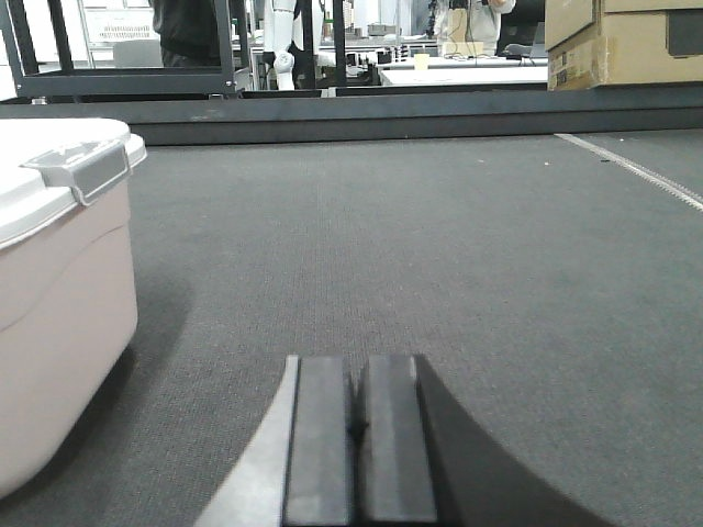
Seen from the camera, which is farther off, the spot at pixel column 453, row 426 or the spot at pixel column 302, row 301?
The spot at pixel column 302, row 301.
Is the distance from the camera to the spot at pixel column 232, row 133 smaller than the distance from the camera to the spot at pixel column 623, row 473?
No.
Quick one: depth of the spot at pixel column 212, row 143, in cm?
104.5 cm.
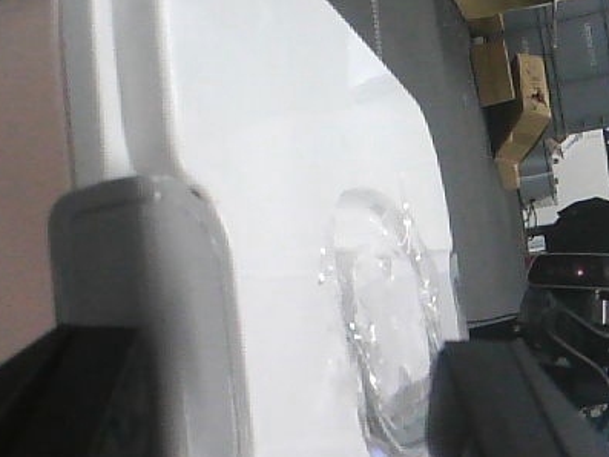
Seen from the camera, which is farther off, the spot at pixel column 8, row 414 or the spot at pixel column 358, row 91?
The spot at pixel column 358, row 91.
Is the distance from the camera to the spot at pixel column 319, row 243 smaller than the distance from the camera to the spot at pixel column 13, row 328?
No.
Quick one: depth of the spot at pixel column 358, row 60, in cm?
29.7 cm.
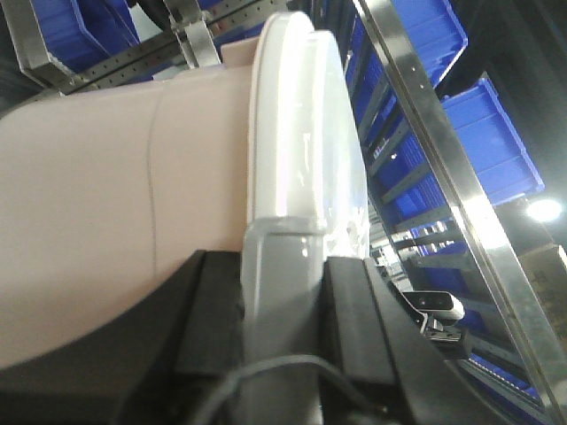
Seen from the camera, which is farther off, the spot at pixel column 223, row 268 or the spot at pixel column 335, row 373?
The spot at pixel column 223, row 268.
Quick one: depth of the spot at pixel column 319, row 245, in cm?
9.7 cm.
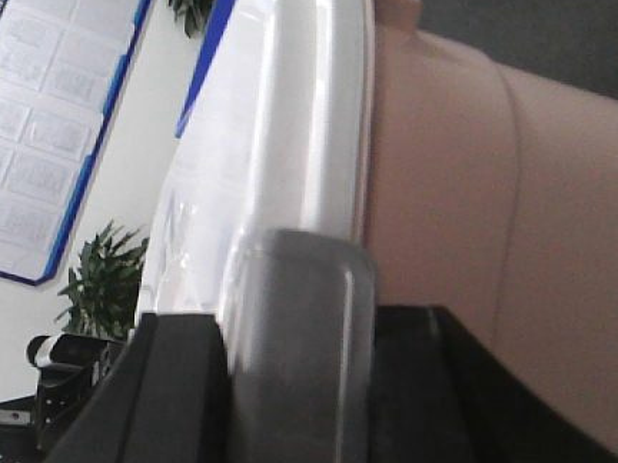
Seen from the camera, which is farther off, the spot at pixel column 488, row 222 or the spot at pixel column 67, row 192?
The spot at pixel column 67, row 192.
Quick one: depth of the spot at pixel column 365, row 43, in cm?
13.2 cm.
